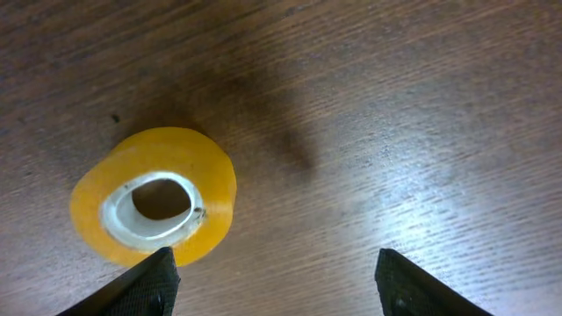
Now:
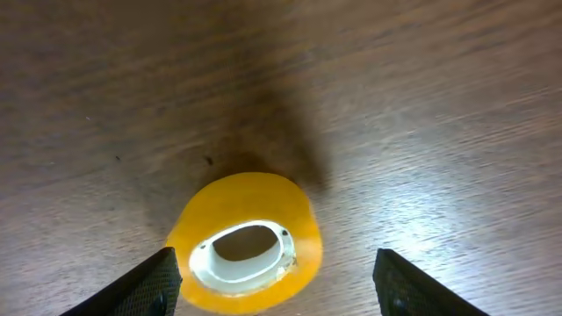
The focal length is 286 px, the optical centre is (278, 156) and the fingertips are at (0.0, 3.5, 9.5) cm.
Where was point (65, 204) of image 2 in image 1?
out of view
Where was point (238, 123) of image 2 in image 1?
[137, 73]
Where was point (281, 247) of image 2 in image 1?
[192, 202]
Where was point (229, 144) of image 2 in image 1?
[133, 98]
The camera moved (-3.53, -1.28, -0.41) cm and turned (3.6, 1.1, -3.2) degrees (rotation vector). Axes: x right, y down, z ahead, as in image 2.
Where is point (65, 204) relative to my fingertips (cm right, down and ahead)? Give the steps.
Match in image 1: out of view, so can't triangulate
Estimated depth ≈ 11.3 cm
Right of the camera = (x − centre x) × depth ÷ focal length = (65 − 278) × 11.3 ÷ 286 = -8.4 cm
Down from the camera = (y − centre y) × depth ÷ focal length = (204 − 156) × 11.3 ÷ 286 = 1.9 cm
From the fingertips = (right, down, depth) − fingertips = (-8.4, 1.9, 11.3) − (0.0, 3.5, 9.5) = (-8.4, -1.6, 1.8) cm
If I closed now, would that point be between the fingertips? no
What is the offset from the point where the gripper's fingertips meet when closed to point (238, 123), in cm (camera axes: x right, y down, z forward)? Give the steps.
Match in image 1: (137, 73)
Lens distortion: small
Without the rotation = (137, 73) rotated by (-3.6, -1.1, 3.2) degrees = (137, 84)
Shift in x = 137 − 238 = -101 px
Pixels from centre = 137 − 278 = -141 px
Depth = (focal length × move right − pixels from centre × move ahead) ÷ shift = (286 × (-3.53) − (-141) × (-0.41)) ÷ (-101) = (-1009.58 − 57.81) ÷ (-101) = -1067.39 ÷ (-101) = 10.6 cm
Right of the camera = (x − centre x) × depth ÷ focal length = (238 − 278) × 10.6 ÷ 286 = -1.5 cm
Down from the camera = (y − centre y) × depth ÷ focal length = (123 − 156) × 10.6 ÷ 286 = -1.2 cm
From the fingertips = (right, down, depth) − fingertips = (-1.5, -1.2, 10.6) − (0.0, 3.5, 9.5) = (-1.5, -4.7, 1.1) cm
If I closed now, would that point be between the fingertips? no
